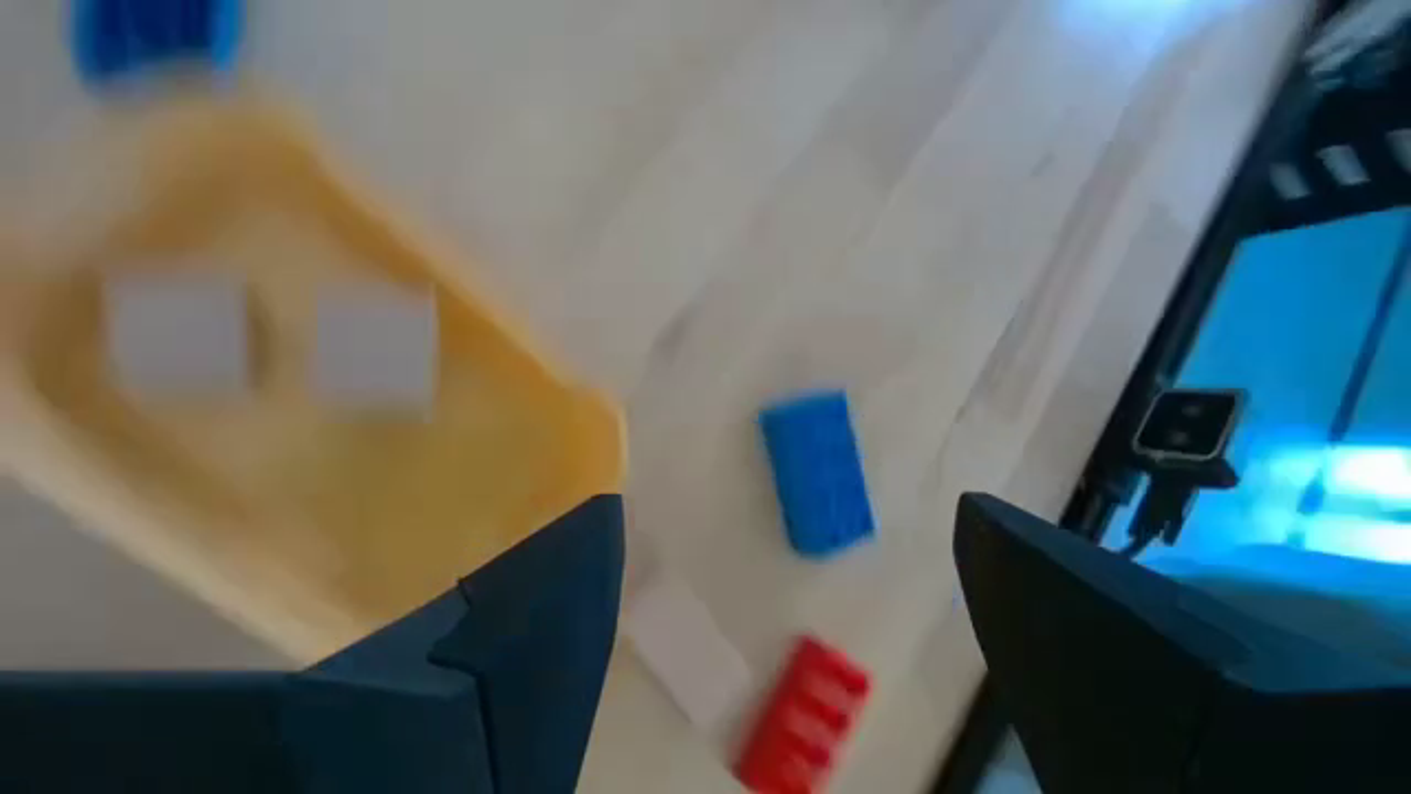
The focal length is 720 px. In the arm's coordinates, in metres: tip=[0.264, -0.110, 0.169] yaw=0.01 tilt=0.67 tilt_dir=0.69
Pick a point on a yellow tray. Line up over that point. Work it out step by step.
Yellow tray: at (320, 510)
Spot straight below the gripper: (503, 482)
Offset right in the picture ≈ -0.055 m
Offset up in the picture ≈ -0.007 m
Picture right, in the arm's axes = (cos(yaw), sin(yaw)) = (cos(0.01), sin(0.01)) = (1.000, 0.010)
Picture up, in the arm's axes = (-sin(yaw), cos(yaw)) = (-0.010, 1.000)
Move = offset right × picture right + offset up × picture up = -0.055 × (1.000, 0.010) + (-0.007) × (-0.010, 1.000) = (-0.055, -0.008) m
Target = tip + move = (0.264, -0.110) + (-0.055, -0.008) = (0.209, -0.118) m
Distance to move = √((-0.055)² + (-0.008)²) = 0.056 m
Lined up before moving (within 0.02 m)? 0.056 ≥ 0.02, so no
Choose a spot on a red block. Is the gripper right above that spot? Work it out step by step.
Red block: at (821, 693)
Spot straight below the gripper: (503, 482)
Offset right in the picture ≈ 0.141 m
Offset up in the picture ≈ -0.098 m
Picture right, in the arm's axes = (cos(yaw), sin(yaw)) = (cos(0.01), sin(0.01)) = (1.000, 0.010)
Picture up, in the arm's axes = (-sin(yaw), cos(yaw)) = (-0.010, 1.000)
Move = offset right × picture right + offset up × picture up = 0.141 × (1.000, 0.010) + (-0.098) × (-0.010, 1.000) = (0.142, -0.097) m
Target = tip + move = (0.264, -0.110) + (0.142, -0.097) = (0.406, -0.207) m
Distance to move = √(0.142² + (-0.097)²) = 0.172 m
Lined up (within 0.02 m)? 0.172 ≥ 0.02, so no
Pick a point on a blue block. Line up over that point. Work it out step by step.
Blue block: at (805, 426)
Spot straight below the gripper: (503, 482)
Offset right in the picture ≈ 0.121 m
Offset up in the picture ≈ 0.020 m
Picture right, in the arm's axes = (cos(yaw), sin(yaw)) = (cos(0.01), sin(0.01)) = (1.000, 0.010)
Picture up, in the arm's axes = (-sin(yaw), cos(yaw)) = (-0.010, 1.000)
Move = offset right × picture right + offset up × picture up = 0.121 × (1.000, 0.010) + 0.020 × (-0.010, 1.000) = (0.121, 0.021) m
Target = tip + move = (0.264, -0.110) + (0.121, 0.021) = (0.385, -0.089) m
Distance to move = √(0.121² + 0.021²) = 0.123 m
Lined up before moving (within 0.02 m)? 0.123 ≥ 0.02, so no
